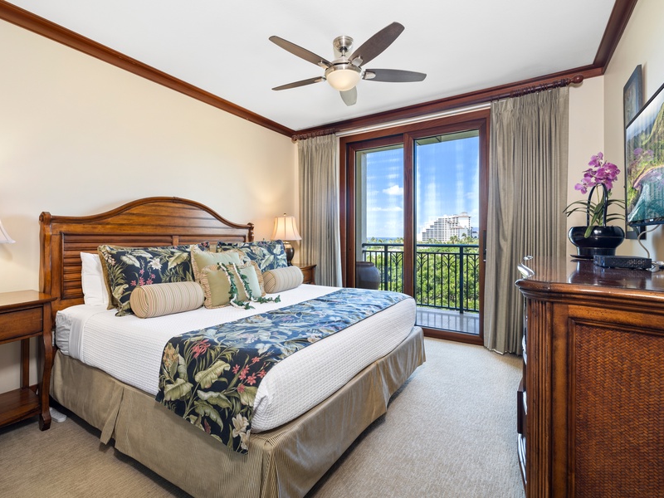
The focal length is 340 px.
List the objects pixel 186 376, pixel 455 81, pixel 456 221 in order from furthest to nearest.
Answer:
pixel 456 221 → pixel 455 81 → pixel 186 376

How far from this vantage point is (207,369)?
56.1 inches

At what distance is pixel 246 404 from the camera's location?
1.27 metres

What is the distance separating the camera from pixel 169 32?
2.44 metres

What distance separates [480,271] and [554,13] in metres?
2.31

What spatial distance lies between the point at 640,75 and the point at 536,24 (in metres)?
0.80

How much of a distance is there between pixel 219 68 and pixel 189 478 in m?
3.08

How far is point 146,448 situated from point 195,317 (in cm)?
71

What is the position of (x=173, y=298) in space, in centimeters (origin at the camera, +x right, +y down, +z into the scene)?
(-102, 32, 211)

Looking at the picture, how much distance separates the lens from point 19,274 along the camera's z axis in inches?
87.6

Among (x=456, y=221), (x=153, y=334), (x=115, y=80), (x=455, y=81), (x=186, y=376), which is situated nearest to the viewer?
(x=186, y=376)

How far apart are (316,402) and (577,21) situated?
307 cm

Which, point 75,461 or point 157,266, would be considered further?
point 157,266

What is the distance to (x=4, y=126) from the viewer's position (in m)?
2.15

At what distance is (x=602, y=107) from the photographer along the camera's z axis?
3.12 metres

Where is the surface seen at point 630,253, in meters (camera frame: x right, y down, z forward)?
(2.19, 0.03, 2.57)

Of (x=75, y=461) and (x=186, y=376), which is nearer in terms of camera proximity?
(x=186, y=376)

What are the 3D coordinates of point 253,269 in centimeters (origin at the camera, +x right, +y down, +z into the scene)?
(-64, 17, 269)

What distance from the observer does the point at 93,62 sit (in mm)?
2587

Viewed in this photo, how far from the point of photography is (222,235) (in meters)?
3.66

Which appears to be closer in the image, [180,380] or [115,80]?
[180,380]

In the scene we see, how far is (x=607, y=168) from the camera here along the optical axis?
1.87m

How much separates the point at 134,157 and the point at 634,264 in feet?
11.1
